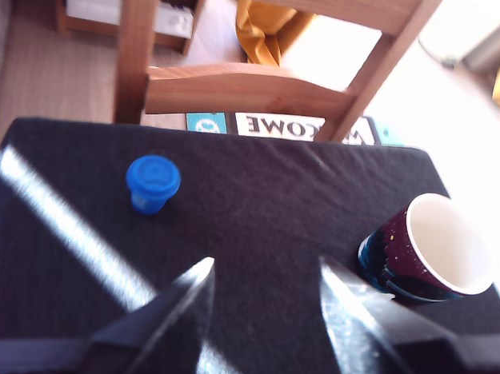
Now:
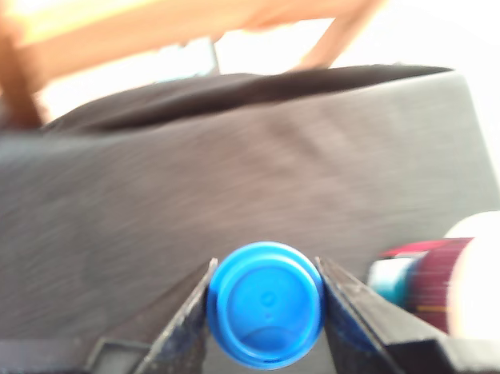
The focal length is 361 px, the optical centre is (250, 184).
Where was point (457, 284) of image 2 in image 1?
[405, 223]
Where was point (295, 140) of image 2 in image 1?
[301, 154]
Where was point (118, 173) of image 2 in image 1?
[189, 145]
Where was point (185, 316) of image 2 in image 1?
on the gripper
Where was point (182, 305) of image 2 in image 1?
on the gripper
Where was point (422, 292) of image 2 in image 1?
[384, 237]
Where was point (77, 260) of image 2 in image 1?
hidden
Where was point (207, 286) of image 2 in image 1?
on the gripper
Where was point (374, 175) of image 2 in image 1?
[357, 188]
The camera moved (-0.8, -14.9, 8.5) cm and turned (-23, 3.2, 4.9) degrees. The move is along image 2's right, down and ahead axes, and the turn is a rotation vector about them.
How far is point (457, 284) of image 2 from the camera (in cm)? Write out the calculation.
Match in image 1: (405, 223)
Lens distortion: small
With the camera's turn undone = (405, 223) rotated by (23, -3.2, -4.9) degrees = (384, 62)
Parallax in y = 62 - 284 = -222 px
Pixels from centre = 62 - 184 = -122 px
Depth = (focal length * move down - pixels from centre * move ahead) / parallax = (361 * (-14.9) - (-122) * 8.5) / (-222) = (-5378.9 - (-1037)) / (-222) = -4341.9 / (-222) = 19.6 cm
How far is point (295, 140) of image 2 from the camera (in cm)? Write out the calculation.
Match in image 1: (301, 154)
Lens distortion: small
With the camera's turn undone = (301, 154) rotated by (23, -3.2, -4.9) degrees = (276, -9)
Parallax in y = -9 - 140 = -149 px
Pixels from centre = -9 - 184 = -193 px
Depth = (focal length * move down - pixels from centre * move ahead) / parallax = (361 * (-14.9) - (-193) * 8.5) / (-149) = (-5378.9 - (-1640.5)) / (-149) = -3738.4 / (-149) = 25.1 cm
